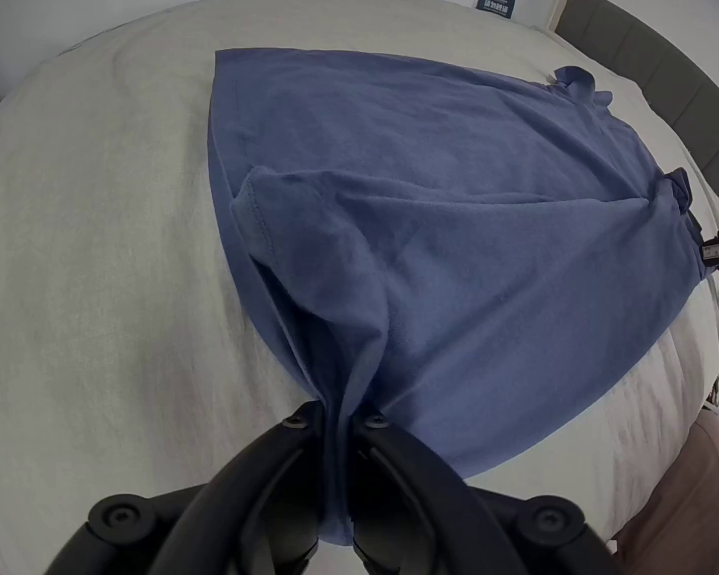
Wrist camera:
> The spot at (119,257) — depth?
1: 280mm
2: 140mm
2
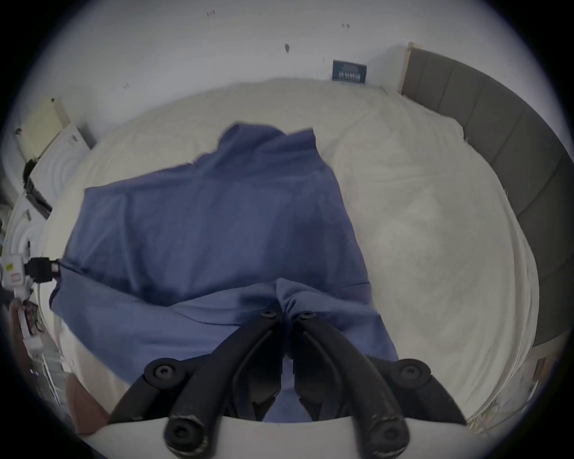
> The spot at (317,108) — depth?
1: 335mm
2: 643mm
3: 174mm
1
